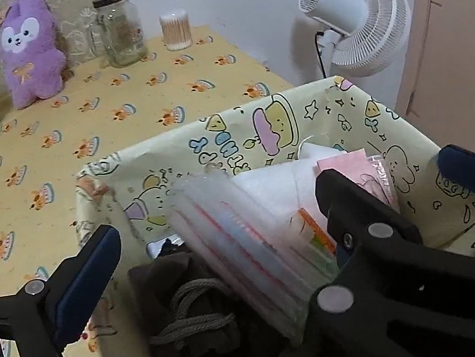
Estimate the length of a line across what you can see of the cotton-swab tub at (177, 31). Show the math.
Physical span ≈ 5.3 cm
Opposite edges: (162, 33), (190, 28)
Span in the image = √((190 − 162)² + (33 − 28)²) = 28 px
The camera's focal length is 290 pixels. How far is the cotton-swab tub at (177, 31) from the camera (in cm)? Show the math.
Distance from the camera = focal length × physical span / span in the image = 290 × 5.3 / 28 = 54.9 cm
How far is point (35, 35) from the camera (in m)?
0.406
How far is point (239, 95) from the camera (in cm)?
37.0
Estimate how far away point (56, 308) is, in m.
0.061
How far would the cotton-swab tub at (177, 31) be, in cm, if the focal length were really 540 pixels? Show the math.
Distance from the camera = focal length × physical span / span in the image = 540 × 5.3 / 28 = 102.2 cm
